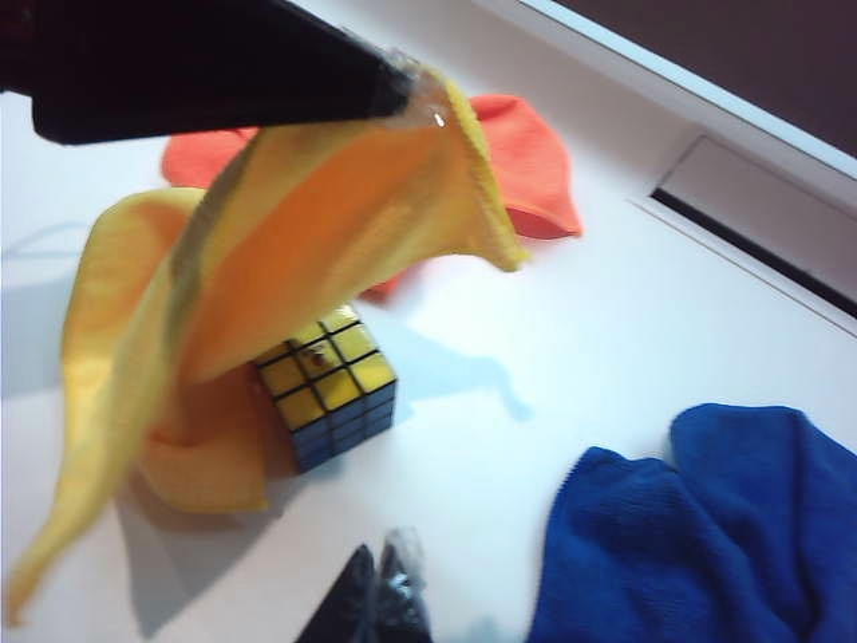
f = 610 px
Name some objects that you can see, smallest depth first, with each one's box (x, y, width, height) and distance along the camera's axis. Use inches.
1. rubik's cube: [253, 305, 143, 168], 11.4 in
2. blue cloth: [529, 405, 328, 238], 12.0 in
3. orange cloth: [470, 95, 112, 143], 16.7 in

